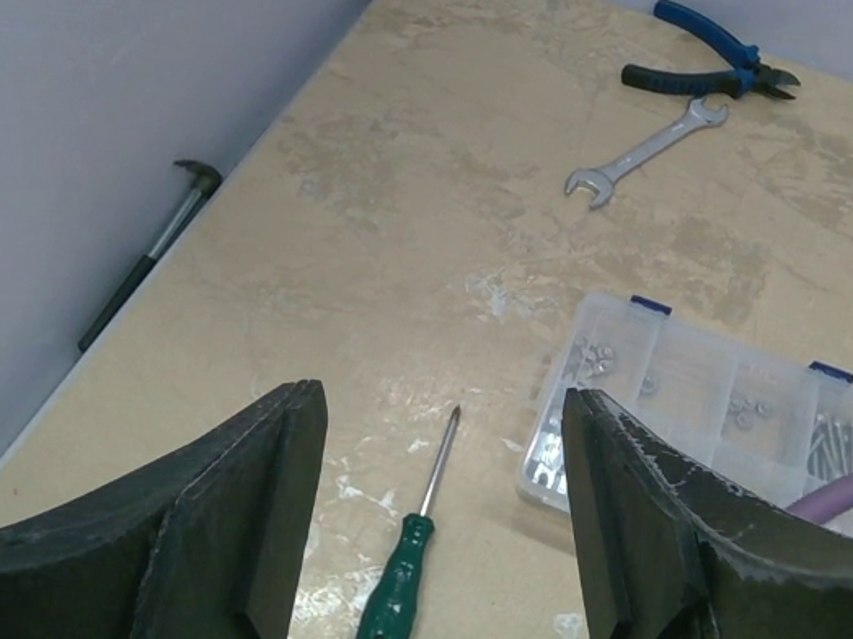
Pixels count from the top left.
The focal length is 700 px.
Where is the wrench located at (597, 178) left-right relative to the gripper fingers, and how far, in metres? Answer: right by 0.100 metres
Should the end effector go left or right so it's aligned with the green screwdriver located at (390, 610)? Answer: left
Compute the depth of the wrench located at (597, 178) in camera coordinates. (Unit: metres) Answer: 0.543 metres
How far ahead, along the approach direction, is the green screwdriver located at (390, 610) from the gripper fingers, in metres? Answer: 0.035 metres
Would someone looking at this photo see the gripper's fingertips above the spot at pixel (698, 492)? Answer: yes
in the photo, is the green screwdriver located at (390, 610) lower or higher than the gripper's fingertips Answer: lower
